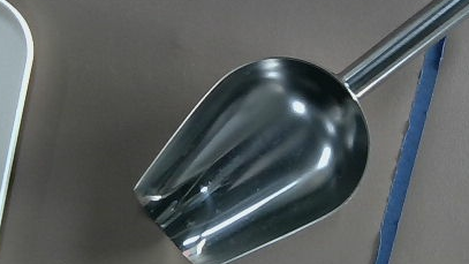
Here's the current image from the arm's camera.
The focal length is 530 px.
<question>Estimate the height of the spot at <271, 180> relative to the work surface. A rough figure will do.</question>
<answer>about 0.03 m</answer>
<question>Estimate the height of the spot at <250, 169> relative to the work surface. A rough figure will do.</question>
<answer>about 0.03 m</answer>
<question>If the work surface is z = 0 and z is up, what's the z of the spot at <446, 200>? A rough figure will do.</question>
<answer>about 0.00 m</answer>
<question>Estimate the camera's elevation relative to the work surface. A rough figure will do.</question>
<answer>about 0.33 m</answer>
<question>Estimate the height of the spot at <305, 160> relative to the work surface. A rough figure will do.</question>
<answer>about 0.03 m</answer>
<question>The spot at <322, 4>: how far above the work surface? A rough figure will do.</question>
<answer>about 0.00 m</answer>
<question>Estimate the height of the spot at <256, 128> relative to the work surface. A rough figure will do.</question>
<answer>about 0.03 m</answer>
